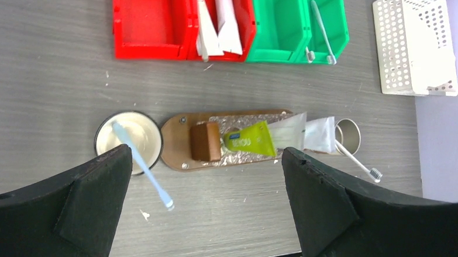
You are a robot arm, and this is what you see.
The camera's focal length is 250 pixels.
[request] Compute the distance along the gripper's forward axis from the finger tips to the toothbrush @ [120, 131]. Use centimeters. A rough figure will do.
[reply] 12
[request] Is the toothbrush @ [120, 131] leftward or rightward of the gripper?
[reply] left
